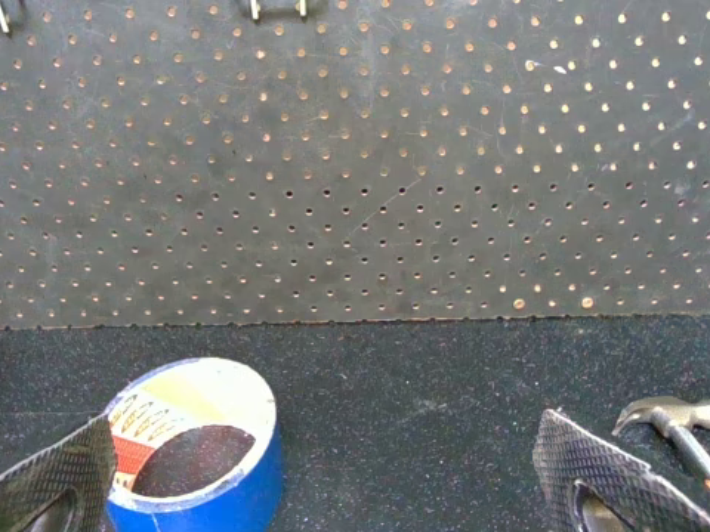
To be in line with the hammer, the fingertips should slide 0.186 m to the right.
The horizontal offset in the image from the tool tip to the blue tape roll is 0.041 m to the left.
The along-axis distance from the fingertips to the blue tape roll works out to 0.058 m.
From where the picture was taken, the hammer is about 0.263 m away.
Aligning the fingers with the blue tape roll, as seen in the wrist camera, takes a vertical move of 0.111 m down.
